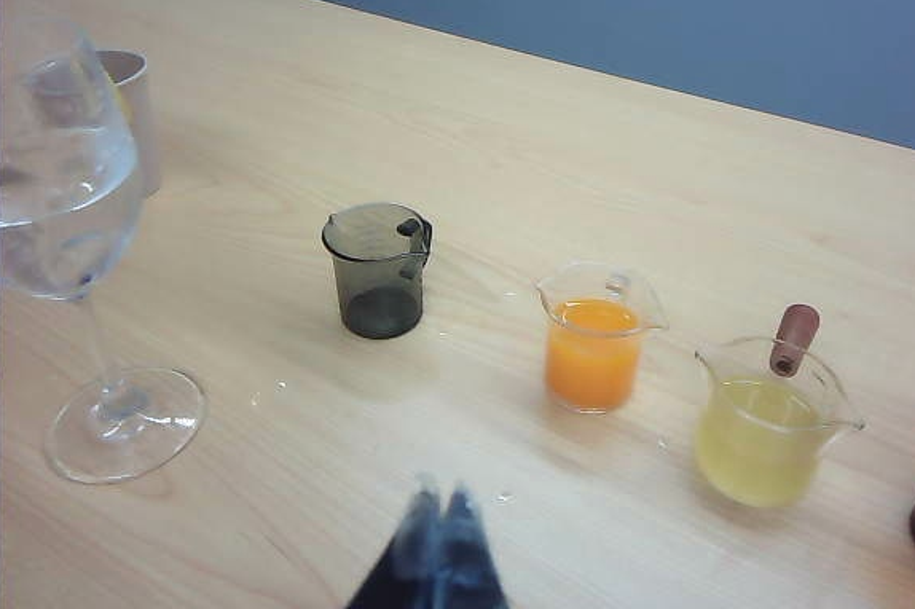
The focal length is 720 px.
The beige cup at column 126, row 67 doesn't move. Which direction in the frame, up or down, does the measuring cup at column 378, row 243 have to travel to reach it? Up
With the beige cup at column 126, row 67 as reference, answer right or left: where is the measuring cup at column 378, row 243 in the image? Right
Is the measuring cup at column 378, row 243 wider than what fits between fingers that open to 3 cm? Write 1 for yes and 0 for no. 1
